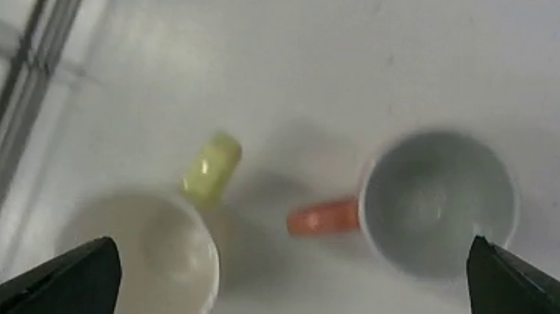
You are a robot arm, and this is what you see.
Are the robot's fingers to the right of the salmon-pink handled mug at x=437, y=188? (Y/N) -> N
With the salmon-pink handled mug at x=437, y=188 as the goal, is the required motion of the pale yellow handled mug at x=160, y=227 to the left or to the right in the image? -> right
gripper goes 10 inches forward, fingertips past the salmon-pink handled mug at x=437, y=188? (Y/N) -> Y
